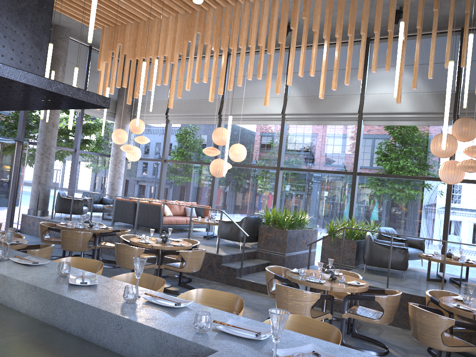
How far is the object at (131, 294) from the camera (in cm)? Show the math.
Edges: (130, 284), (130, 302)
Actual size ≈ 10.2 cm
Size in the image = 302 − 284 = 18 px
Focal length ≈ 410 px
Distance = focal length × actual size / size in the image = 410 × 10.2 / 18 = 232.3 cm
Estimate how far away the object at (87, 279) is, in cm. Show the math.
Edges: (68, 279), (97, 279)
Actual size ≈ 18.2 cm
Size in the image = 97 − 68 = 29 px
Distance = focal length × actual size / size in the image = 410 × 18.2 / 29 = 257.3 cm
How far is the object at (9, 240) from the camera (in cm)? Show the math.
Edges: (9, 227), (8, 258)
Actual size ≈ 23.4 cm
Size in the image = √((9 − 8)² + (258 − 227)²) = 31 px
Distance = focal length × actual size / size in the image = 410 × 23.4 / 31 = 309.5 cm
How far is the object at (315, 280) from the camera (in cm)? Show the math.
Edges: (301, 278), (325, 282)
Actual size ≈ 29.8 cm
Size in the image = √((325 − 301)² + (282 − 278)²) = 24 px
Distance = focal length × actual size / size in the image = 410 × 29.8 / 24 = 509.1 cm
